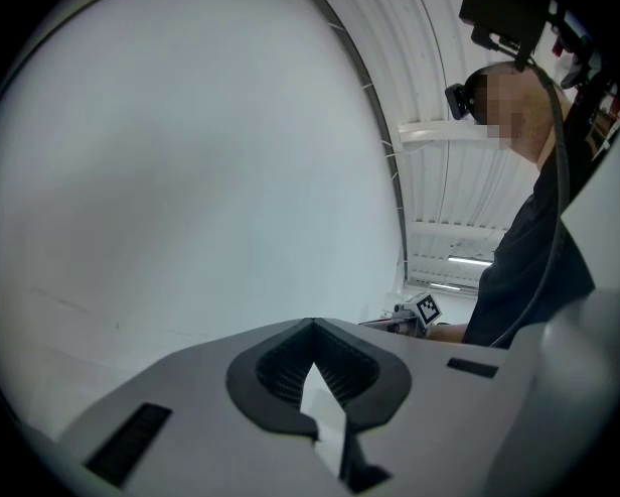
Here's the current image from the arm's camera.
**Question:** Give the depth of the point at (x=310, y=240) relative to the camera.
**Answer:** 557 mm

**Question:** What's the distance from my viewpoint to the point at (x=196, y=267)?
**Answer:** 268 mm

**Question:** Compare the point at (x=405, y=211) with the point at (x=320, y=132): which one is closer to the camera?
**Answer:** the point at (x=320, y=132)

